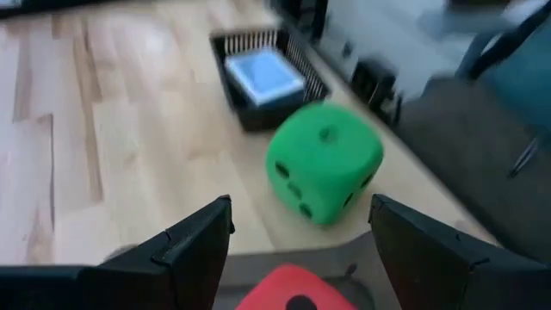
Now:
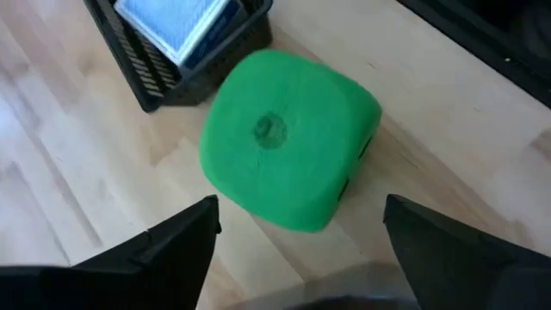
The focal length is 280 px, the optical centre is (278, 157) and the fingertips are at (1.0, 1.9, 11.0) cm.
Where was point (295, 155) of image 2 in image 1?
[339, 150]
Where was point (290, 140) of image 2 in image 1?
[338, 143]
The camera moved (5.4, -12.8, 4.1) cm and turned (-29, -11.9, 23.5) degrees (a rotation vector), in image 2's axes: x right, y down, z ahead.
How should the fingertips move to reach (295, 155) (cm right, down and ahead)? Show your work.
Match in image 1: (339, 150)
Lens distortion: small
Without the rotation = (339, 150) rotated by (29, 11.9, -23.5) degrees = (377, -58)
Shift in y = -58 - 155 = -213 px
Pixels from centre = -58 - 157 = -215 px
Depth = (focal length · move down - pixels from centre · move ahead) / shift = (280 · (-12.8) - (-215) · 4.1) / (-213) = (-3584 - (-881.5)) / (-213) = -2702.5 / (-213) = 12.7 cm
Right of the camera = (x - centre x) · depth / focal length = (295 - 278) · 12.7 / 280 = 0.8 cm
Down from the camera = (y - centre y) · depth / focal length = (155 - 157) · 12.7 / 280 = -0.1 cm
Offset = (right, down, depth) - fingertips = (0.8, -0.1, 12.7) - (1.0, 1.9, 11.0) = (-0.2, -2.0, 1.7) cm
If I closed now, would that point be between the fingertips? no
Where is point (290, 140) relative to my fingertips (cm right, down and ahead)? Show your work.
Match in image 1: (338, 143)
Lens distortion: small
Without the rotation = (338, 143) rotated by (29, 11.9, -23.5) degrees = (373, -67)
Shift in y = -67 - 140 = -207 px
Pixels from centre = -67 - 157 = -224 px
Depth = (focal length · move down - pixels from centre · move ahead) / shift = (280 · (-12.8) - (-224) · 4.1) / (-207) = (-3584 - (-918.4)) / (-207) = -2665.6 / (-207) = 12.9 cm
Right of the camera = (x - centre x) · depth / focal length = (290 - 278) · 12.9 / 280 = 0.6 cm
Down from the camera = (y - centre y) · depth / focal length = (140 - 157) · 12.9 / 280 = -0.8 cm
Offset = (right, down, depth) - fingertips = (0.6, -0.8, 12.9) - (1.0, 1.9, 11.0) = (-0.4, -2.7, 1.9) cm
If I closed now, would that point be between the fingertips? no
